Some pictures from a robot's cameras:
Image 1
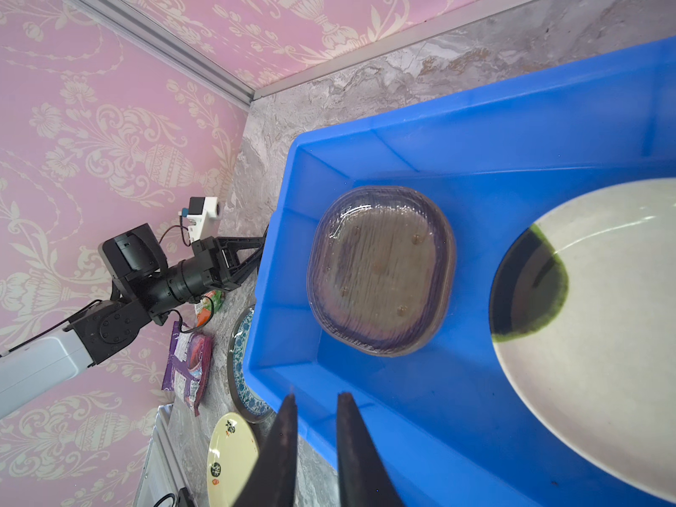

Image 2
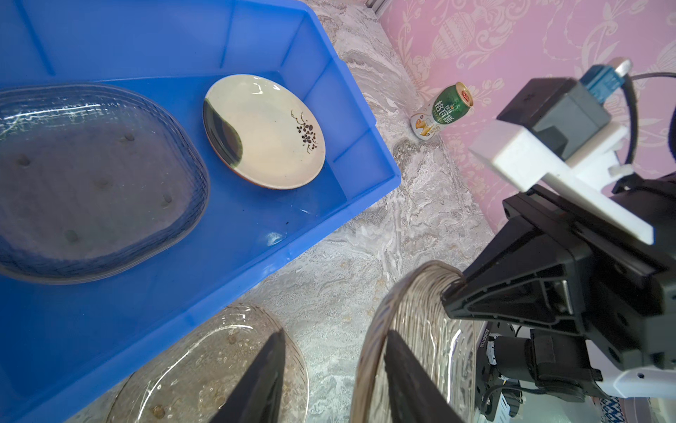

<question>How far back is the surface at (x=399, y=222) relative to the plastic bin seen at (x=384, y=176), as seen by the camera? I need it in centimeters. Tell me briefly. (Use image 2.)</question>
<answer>About 11.9 cm.</answer>
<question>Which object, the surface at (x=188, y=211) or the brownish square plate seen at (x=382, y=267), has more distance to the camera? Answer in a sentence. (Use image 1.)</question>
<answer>The surface at (x=188, y=211) is further.</answer>
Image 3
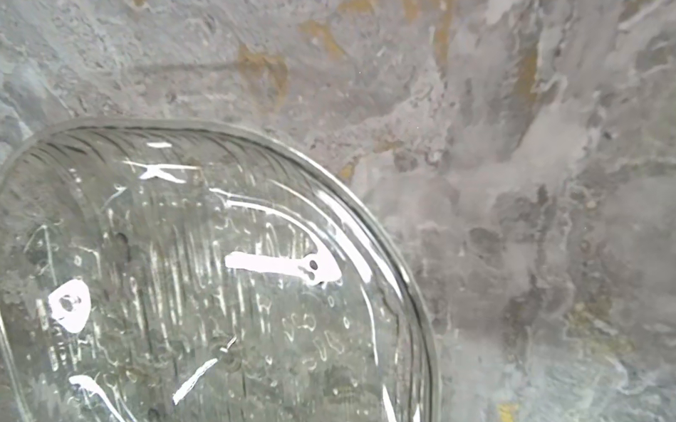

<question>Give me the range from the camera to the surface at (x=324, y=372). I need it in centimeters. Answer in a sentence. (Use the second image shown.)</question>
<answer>I'd estimate 26.9 cm.</answer>
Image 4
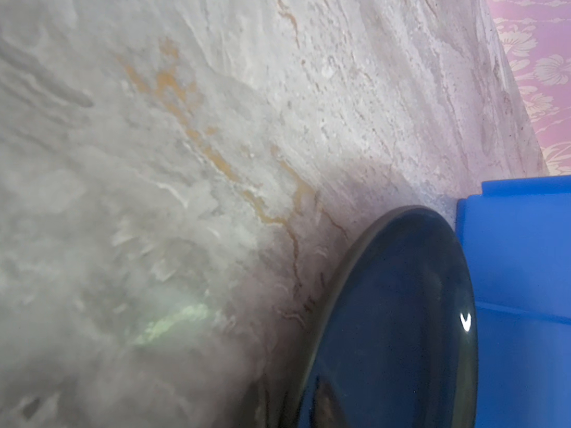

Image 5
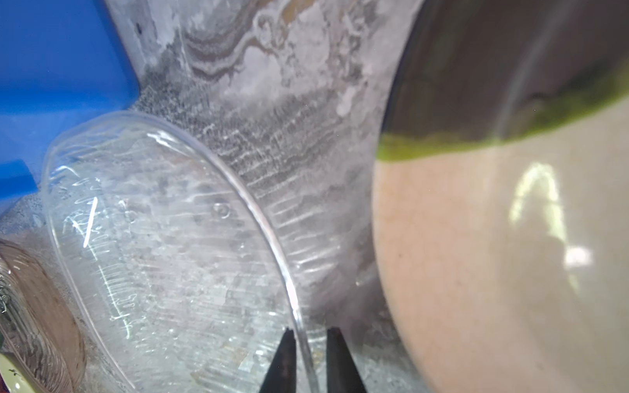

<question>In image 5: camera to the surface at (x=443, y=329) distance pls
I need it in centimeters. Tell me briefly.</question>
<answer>6.6 cm from the camera.</answer>
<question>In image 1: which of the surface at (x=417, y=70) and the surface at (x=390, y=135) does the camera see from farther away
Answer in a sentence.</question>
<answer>I'd go with the surface at (x=417, y=70).</answer>
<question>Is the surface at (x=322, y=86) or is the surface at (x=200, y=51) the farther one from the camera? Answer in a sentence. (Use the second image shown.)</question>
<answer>It would be the surface at (x=322, y=86).</answer>
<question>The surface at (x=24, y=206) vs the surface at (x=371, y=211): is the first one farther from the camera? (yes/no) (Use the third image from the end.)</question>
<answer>yes</answer>
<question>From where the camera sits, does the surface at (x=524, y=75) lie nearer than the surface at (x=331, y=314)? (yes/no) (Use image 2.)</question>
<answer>no</answer>
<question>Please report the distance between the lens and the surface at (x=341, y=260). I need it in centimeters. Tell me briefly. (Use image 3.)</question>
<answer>About 13.3 cm from the camera.</answer>
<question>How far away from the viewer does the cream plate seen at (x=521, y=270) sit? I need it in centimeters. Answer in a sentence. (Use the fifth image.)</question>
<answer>That's 6.3 cm.</answer>
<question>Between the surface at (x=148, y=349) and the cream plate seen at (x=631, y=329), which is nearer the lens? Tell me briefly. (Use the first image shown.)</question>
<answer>Going with the cream plate seen at (x=631, y=329).</answer>
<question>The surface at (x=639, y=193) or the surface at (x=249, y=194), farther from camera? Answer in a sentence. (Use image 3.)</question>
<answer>The surface at (x=249, y=194) is deeper.</answer>
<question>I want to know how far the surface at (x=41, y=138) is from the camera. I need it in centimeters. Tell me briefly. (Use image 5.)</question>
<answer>11.9 cm from the camera.</answer>
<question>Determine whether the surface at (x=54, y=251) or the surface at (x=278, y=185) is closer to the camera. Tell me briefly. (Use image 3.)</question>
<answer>The surface at (x=278, y=185), I think.</answer>
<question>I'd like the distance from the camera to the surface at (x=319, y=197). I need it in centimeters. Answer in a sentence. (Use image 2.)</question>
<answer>It's 33.2 cm away.</answer>
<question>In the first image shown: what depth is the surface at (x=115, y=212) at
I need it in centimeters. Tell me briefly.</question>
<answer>Roughly 52.7 cm from the viewpoint.</answer>
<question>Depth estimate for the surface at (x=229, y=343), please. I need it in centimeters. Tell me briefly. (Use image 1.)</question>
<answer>About 46.0 cm from the camera.</answer>
